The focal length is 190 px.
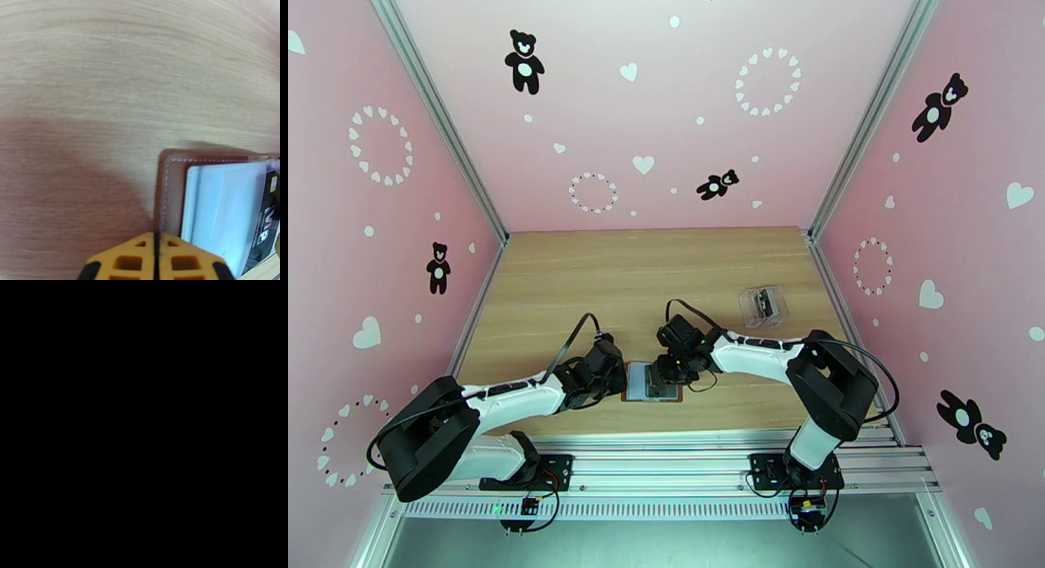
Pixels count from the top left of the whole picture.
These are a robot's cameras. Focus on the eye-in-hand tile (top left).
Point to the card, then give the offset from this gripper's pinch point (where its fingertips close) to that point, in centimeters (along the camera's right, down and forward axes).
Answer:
[268, 216], offset (8.8, 0.8, 2.4)

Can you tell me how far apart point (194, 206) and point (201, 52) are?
8.4 cm

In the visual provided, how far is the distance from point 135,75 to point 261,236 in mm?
142

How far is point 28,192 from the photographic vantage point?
72mm

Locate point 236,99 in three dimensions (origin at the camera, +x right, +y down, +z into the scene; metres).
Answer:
(0.059, -0.025, 0.106)

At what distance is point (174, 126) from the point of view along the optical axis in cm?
9.3

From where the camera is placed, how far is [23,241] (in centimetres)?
7.0

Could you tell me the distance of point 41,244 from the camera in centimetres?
7.3

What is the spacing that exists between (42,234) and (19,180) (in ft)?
0.090

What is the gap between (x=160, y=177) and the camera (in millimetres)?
92

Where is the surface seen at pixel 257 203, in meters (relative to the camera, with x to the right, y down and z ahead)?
(0.079, 0.043, 0.108)

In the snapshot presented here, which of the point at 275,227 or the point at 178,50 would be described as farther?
the point at 275,227

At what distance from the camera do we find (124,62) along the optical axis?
0.083m

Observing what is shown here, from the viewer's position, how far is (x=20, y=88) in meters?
0.069

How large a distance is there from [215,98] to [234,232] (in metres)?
0.084

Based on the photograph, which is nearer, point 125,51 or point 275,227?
point 125,51

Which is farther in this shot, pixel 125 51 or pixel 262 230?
pixel 262 230

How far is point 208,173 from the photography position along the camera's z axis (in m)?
0.097
